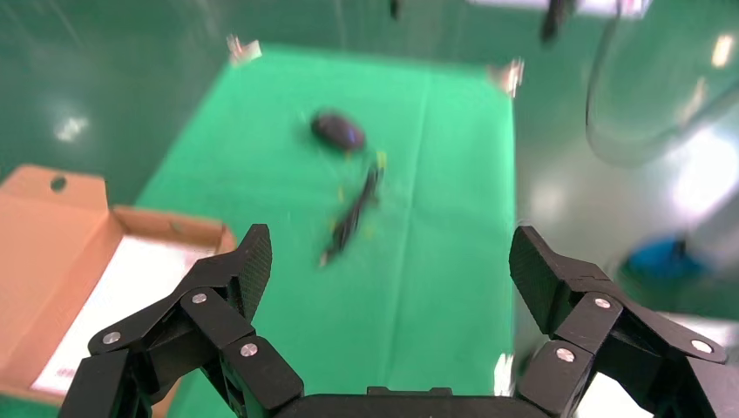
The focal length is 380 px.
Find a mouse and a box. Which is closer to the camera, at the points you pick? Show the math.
Mouse: at (332, 126), depth ≈ 63.1 cm
Box: at (72, 239), depth ≈ 50.7 cm
Depths: 50.7 < 63.1
Answer: box
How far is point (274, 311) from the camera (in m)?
0.488
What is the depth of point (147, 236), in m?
0.547
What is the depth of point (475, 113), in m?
0.680
